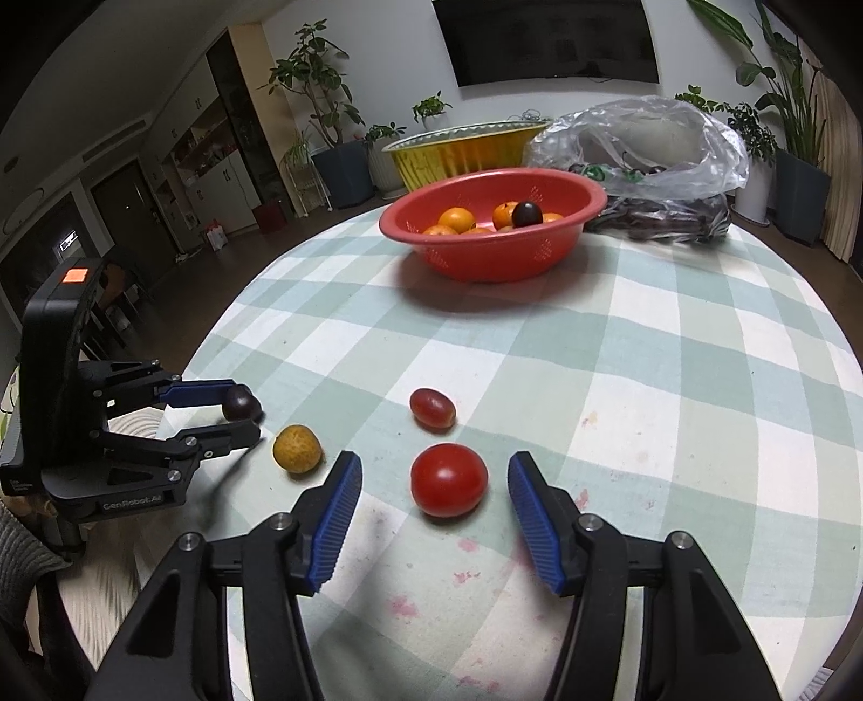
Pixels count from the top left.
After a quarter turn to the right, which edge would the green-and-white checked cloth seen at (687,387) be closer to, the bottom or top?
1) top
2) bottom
2)

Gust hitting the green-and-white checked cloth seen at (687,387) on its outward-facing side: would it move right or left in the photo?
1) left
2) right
1)

